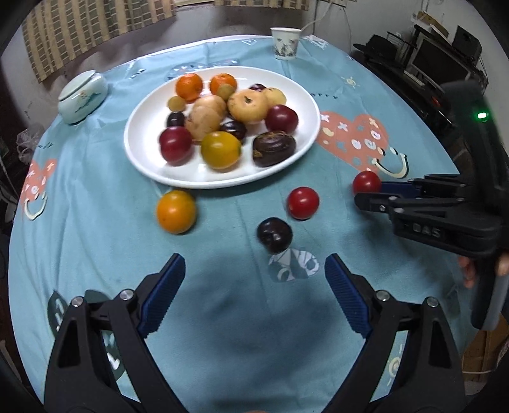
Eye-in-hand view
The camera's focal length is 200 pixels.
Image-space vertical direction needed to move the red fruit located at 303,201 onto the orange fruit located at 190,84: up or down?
up
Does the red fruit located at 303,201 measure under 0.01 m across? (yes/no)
no
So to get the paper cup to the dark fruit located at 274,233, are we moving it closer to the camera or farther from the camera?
closer
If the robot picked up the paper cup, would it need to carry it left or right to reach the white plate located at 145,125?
left
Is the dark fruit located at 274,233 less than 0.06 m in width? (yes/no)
yes
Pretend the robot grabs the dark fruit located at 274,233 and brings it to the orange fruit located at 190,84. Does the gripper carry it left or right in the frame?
left
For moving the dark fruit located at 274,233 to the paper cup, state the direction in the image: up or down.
up
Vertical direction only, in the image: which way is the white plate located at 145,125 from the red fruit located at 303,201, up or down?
up
